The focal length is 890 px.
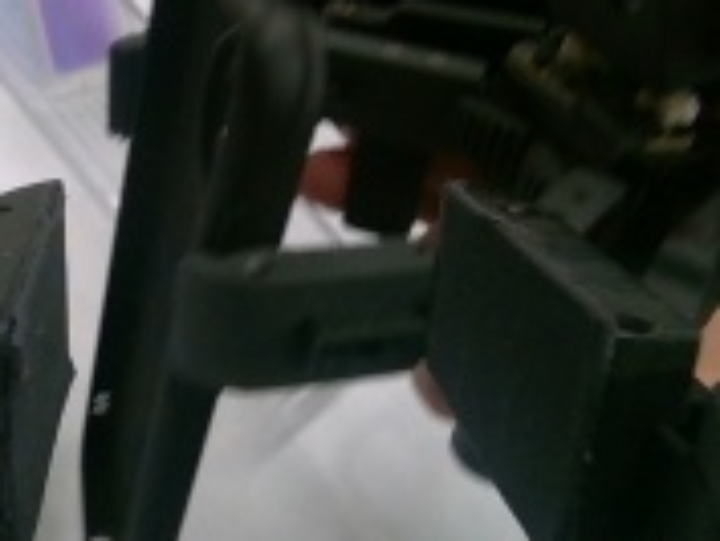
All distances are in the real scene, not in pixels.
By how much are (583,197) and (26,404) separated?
120 millimetres

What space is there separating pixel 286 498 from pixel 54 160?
0.17 metres

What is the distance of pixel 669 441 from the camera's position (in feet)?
0.27

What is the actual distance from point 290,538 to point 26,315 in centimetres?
25.4

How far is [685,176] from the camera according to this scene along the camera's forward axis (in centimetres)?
18.6

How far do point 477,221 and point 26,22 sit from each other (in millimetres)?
334

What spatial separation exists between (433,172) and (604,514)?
14.9 centimetres

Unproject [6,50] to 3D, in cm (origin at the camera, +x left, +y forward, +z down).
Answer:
(15.4, 36.4, -9.7)

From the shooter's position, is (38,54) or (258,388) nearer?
(258,388)

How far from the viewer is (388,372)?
5.89 inches

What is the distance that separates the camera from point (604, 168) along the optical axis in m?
0.18

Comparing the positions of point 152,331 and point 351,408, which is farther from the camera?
point 351,408

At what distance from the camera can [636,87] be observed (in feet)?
0.63

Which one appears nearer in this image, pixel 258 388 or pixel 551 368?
pixel 551 368

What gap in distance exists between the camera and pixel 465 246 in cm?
10.1

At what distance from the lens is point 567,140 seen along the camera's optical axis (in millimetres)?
192

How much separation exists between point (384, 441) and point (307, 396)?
0.04 m

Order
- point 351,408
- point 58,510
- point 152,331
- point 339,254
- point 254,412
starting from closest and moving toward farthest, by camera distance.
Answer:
point 339,254
point 152,331
point 58,510
point 254,412
point 351,408

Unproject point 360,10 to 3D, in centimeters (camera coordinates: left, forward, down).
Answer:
(0.1, 22.6, -6.6)

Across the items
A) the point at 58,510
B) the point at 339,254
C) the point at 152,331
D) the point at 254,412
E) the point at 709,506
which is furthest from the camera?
the point at 254,412

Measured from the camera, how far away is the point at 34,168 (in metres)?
0.34

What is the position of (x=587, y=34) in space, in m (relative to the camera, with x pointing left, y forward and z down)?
(-0.046, 0.196, -0.049)

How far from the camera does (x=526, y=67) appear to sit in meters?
0.21
